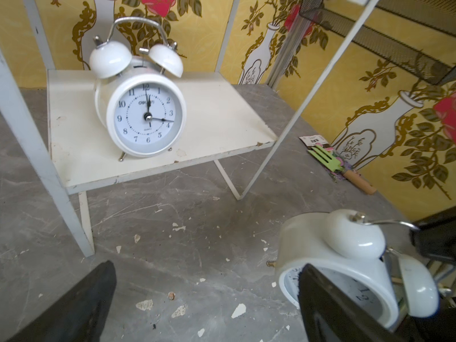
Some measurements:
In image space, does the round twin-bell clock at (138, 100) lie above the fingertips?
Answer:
yes
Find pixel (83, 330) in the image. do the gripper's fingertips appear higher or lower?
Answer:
higher
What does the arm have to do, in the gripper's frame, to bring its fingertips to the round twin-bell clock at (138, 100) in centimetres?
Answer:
left 5.6 / up 6.0 / forward 11.3
